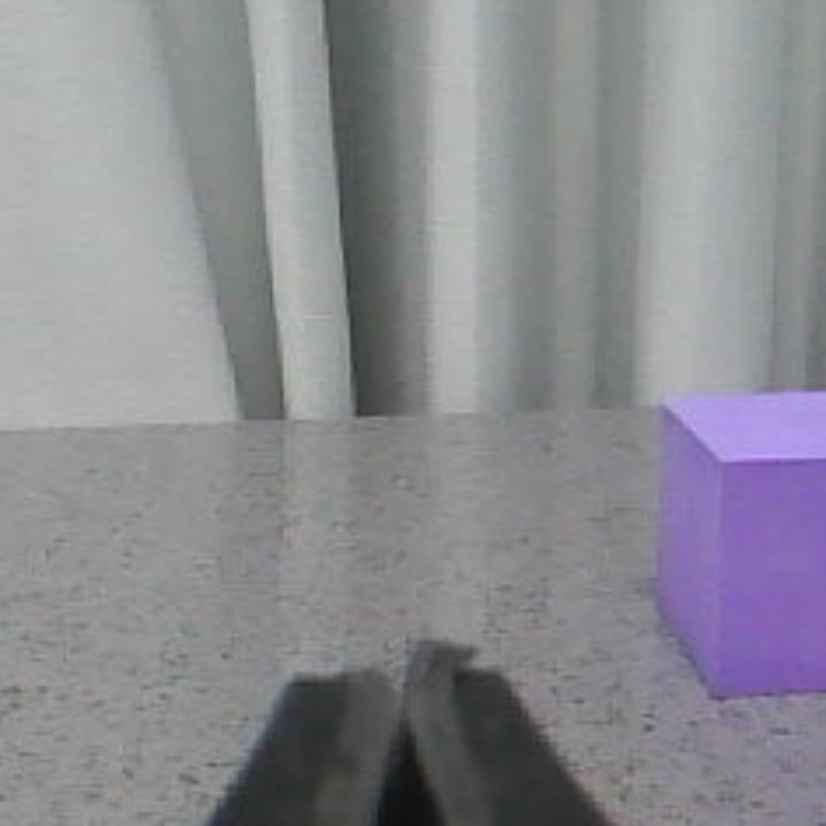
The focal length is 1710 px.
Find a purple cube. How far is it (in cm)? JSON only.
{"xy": [813, 502], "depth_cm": 40.4}
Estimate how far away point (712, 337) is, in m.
0.686
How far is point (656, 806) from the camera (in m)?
0.364
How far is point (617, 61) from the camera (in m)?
0.675
